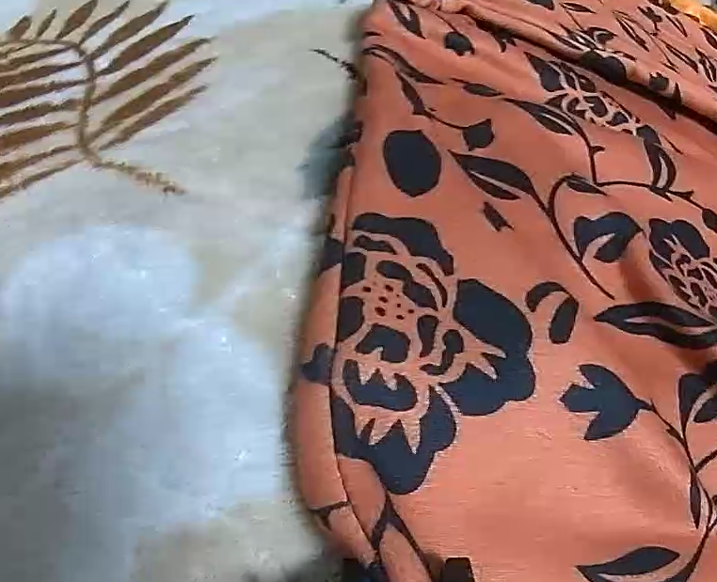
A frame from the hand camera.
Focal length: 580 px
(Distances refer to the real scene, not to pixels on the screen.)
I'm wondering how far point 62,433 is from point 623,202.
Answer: 0.190 m
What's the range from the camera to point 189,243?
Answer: 0.146 m
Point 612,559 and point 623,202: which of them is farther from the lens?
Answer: point 623,202
